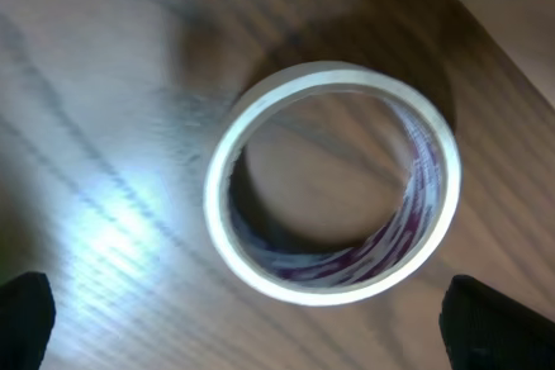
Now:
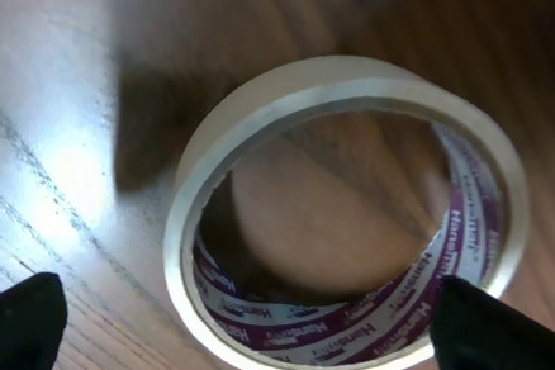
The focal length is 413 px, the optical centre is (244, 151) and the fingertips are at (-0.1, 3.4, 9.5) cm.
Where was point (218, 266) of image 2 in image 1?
[252, 230]
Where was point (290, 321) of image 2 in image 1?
[312, 264]
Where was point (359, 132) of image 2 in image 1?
[330, 112]
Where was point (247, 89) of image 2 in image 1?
[246, 95]
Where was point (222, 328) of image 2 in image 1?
[257, 264]
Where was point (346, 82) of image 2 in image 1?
[303, 78]
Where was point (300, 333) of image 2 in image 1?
[320, 270]
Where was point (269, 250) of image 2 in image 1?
[287, 213]
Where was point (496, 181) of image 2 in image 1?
[425, 128]
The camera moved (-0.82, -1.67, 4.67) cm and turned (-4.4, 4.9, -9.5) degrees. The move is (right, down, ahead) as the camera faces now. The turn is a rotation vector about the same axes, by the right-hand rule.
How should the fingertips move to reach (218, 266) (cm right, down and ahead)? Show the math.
Same point in image 1: (252, 230)
Lens distortion: small
Corrected for the turn = (252, 230) rotated by (4.4, -4.9, 9.5) degrees = (206, 195)
Disparity in y = 195 - 266 = -71 px
Pixels from centre = 195 - 151 = 44 px
Depth = (focal length × move down - pixels from centre × move ahead) / disparity = (413 × (-1.67) - 44 × 4.67) / (-71) = (-689.71 - 205.48) / (-71) = -895.19 / (-71) = 12.6 cm
Right of the camera = (x - centre x) × depth / focal length = (218 - 244) × 12.6 / 413 = -0.8 cm
Down from the camera = (y - centre y) × depth / focal length = (266 - 151) × 12.6 / 413 = 3.5 cm
From the fingertips = (right, down, depth) - fingertips = (-0.8, 3.5, 12.6) - (-0.1, 3.4, 9.5) = (-0.7, 0.1, 3.1) cm
Would closing now pinch that exact spot? no
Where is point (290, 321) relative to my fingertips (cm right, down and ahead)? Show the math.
Same point in image 1: (312, 264)
Lens distortion: small
Corrected for the turn = (312, 264) rotated by (4.4, -4.9, 9.5) degrees = (259, 236)
Disparity in y = 236 - 321 = -85 px
Pixels from centre = 236 - 151 = 85 px
Depth = (focal length × move down - pixels from centre × move ahead) / disparity = (413 × (-1.67) - 85 × 4.67) / (-85) = (-689.71 - 396.95) / (-85) = -1086.66 / (-85) = 12.8 cm
Right of the camera = (x - centre x) × depth / focal length = (290 - 244) × 12.8 / 413 = 1.4 cm
Down from the camera = (y - centre y) × depth / focal length = (321 - 151) × 12.8 / 413 = 5.3 cm
From the fingertips = (right, down, depth) - fingertips = (1.4, 5.3, 12.8) - (-0.1, 3.4, 9.5) = (1.5, 1.9, 3.3) cm
Would closing now pinch that exact spot? no
